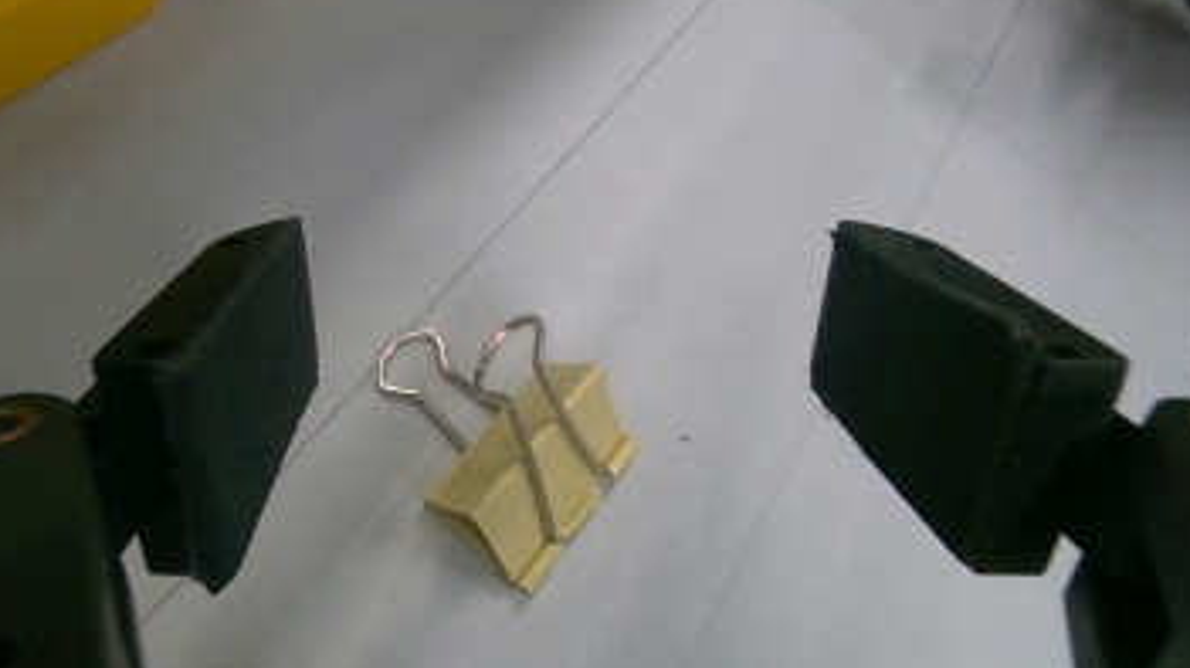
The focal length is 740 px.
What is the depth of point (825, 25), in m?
0.252
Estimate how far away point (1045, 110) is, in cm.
27.2
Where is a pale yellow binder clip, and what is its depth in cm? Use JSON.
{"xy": [517, 496], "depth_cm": 14.3}
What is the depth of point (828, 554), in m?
0.176
